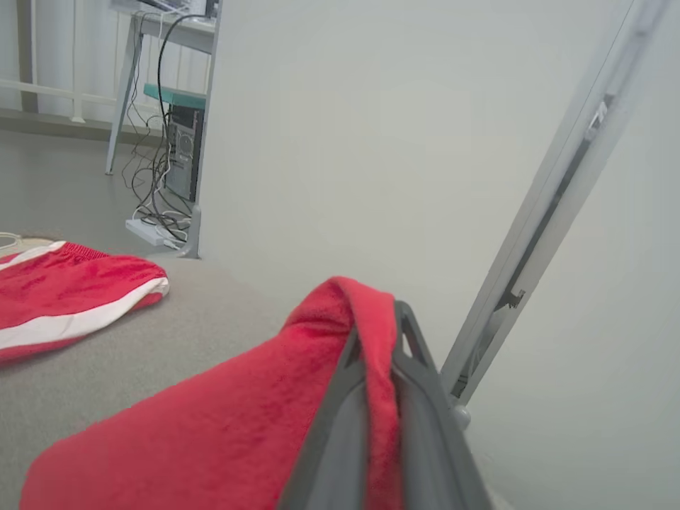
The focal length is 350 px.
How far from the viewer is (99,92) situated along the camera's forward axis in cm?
230.4

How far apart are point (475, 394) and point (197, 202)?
1.032 m

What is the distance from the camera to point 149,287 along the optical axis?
45.8 cm

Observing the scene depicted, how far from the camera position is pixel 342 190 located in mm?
775

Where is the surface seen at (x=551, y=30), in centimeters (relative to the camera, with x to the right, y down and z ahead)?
(29.5, -31.6, 47.4)

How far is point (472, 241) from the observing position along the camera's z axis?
57.9 cm

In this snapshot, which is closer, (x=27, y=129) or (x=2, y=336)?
(x=2, y=336)

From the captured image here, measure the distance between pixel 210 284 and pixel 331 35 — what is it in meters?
0.557

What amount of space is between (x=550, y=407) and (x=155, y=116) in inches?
108.74

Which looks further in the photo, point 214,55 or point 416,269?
point 214,55

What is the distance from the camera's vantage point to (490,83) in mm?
539

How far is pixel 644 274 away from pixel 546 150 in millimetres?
219

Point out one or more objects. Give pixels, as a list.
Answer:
- red cloth [261,426]

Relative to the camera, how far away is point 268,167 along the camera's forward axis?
947 millimetres

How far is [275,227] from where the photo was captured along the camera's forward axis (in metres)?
0.955

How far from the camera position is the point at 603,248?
1.480 ft

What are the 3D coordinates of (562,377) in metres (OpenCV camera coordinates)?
(0.348, 0.192, 0.498)

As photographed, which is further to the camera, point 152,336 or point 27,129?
point 27,129
